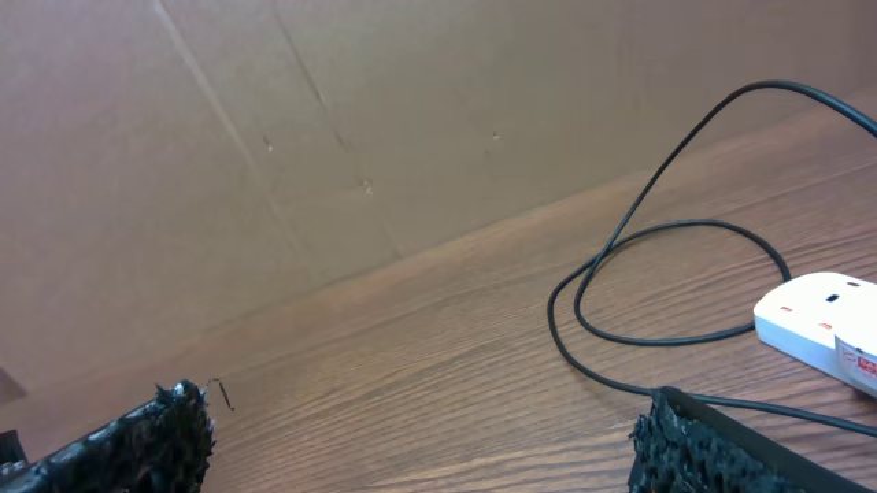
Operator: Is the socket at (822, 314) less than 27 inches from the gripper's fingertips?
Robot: Yes
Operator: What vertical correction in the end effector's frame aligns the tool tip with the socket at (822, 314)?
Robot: Down by 3.0 inches
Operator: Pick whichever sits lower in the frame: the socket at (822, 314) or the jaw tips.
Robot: The jaw tips
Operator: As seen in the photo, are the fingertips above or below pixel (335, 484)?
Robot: Above
